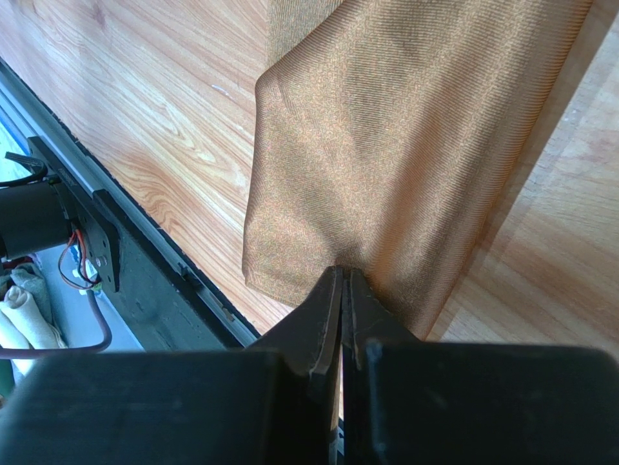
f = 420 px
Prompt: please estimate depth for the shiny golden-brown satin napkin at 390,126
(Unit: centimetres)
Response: 12.2 centimetres

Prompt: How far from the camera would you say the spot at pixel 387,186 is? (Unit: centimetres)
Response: 13.0 centimetres

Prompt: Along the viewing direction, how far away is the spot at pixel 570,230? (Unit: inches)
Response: 3.8 inches

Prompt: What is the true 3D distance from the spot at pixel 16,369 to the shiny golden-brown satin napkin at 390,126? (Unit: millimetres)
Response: 910 millimetres

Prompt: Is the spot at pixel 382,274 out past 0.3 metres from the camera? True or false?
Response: False

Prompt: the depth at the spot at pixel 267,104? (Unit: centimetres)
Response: 15.7 centimetres

